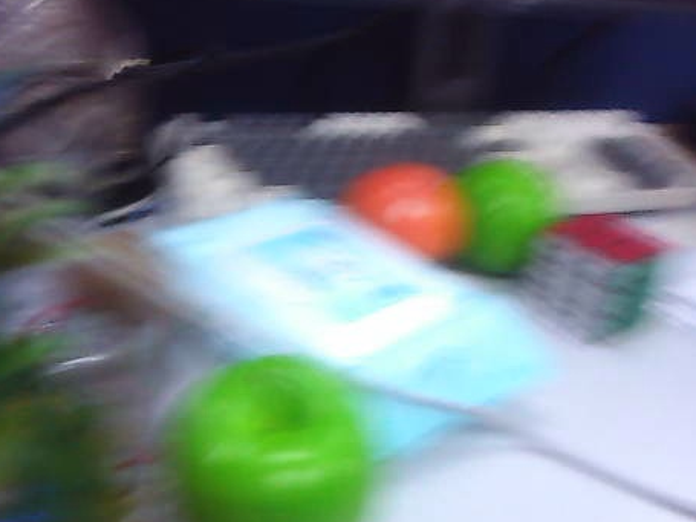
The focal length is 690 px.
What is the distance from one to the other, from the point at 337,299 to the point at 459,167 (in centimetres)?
22.7

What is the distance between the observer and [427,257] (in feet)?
1.446

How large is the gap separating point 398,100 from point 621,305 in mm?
298

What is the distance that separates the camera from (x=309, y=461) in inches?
9.15

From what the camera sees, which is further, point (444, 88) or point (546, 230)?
point (444, 88)

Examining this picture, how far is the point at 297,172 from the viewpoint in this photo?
0.513 metres

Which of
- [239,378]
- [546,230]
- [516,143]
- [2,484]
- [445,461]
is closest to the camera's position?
[2,484]

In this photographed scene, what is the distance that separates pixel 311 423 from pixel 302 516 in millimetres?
33

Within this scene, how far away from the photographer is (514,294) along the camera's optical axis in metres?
0.463

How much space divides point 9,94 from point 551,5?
38.0 cm

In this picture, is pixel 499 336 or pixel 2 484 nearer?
pixel 2 484

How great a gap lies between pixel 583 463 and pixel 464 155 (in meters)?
0.299

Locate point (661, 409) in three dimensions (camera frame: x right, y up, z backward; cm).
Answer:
(17.0, -8.1, -37.4)

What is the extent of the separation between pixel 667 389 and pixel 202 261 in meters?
0.271

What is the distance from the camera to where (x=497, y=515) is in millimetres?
302

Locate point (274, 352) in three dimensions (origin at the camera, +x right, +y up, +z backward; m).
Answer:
(-0.035, -0.044, -0.329)

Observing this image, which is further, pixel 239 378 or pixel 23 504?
pixel 239 378

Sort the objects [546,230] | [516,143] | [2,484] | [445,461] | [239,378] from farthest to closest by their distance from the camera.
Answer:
[516,143], [546,230], [445,461], [239,378], [2,484]

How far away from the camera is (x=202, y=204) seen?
0.466 m

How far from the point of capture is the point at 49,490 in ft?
0.541

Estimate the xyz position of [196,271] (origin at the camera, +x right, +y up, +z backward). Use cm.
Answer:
(-8.1, -0.6, -37.5)

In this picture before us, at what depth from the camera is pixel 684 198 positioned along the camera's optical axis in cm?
58.2

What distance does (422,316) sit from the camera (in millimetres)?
360
